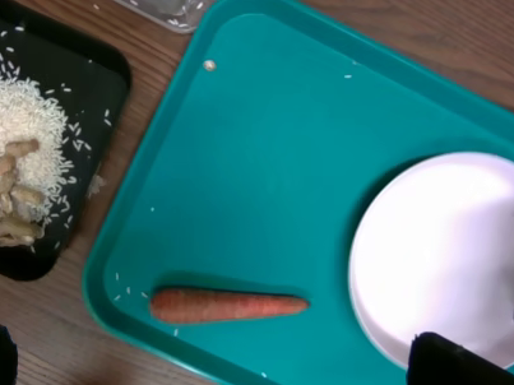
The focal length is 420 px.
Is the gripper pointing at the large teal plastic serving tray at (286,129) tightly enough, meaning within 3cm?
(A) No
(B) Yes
(A)
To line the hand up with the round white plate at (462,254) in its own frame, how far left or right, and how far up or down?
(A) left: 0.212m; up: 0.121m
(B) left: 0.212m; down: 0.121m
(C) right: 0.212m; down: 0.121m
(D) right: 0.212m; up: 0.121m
(C)
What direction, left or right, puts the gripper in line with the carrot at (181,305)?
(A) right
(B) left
(B)
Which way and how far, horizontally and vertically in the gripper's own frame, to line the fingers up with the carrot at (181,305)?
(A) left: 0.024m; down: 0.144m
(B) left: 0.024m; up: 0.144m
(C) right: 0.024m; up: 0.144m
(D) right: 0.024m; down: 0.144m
(A)
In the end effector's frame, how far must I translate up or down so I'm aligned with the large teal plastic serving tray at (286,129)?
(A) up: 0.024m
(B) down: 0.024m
(B)
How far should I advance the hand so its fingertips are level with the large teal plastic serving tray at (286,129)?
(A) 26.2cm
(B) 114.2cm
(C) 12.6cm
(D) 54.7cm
(A)
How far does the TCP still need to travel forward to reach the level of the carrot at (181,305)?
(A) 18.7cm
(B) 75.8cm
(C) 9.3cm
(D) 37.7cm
(A)
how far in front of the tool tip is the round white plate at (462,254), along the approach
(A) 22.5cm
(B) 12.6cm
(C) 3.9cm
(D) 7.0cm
(A)
